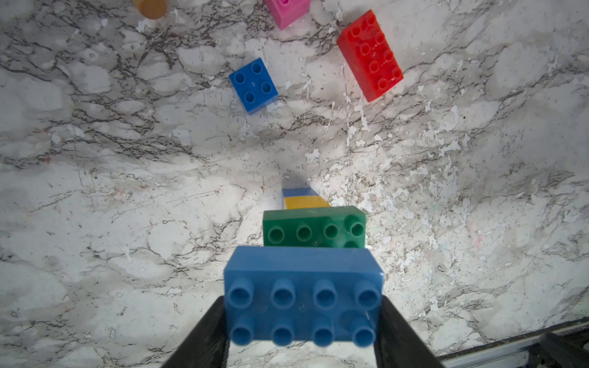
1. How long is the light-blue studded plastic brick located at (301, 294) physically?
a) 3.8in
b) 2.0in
b)
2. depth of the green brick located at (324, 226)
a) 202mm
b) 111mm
b)
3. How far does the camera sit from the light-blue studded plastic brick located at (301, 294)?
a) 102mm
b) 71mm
b)
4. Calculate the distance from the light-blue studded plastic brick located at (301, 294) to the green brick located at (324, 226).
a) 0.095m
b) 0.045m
b)
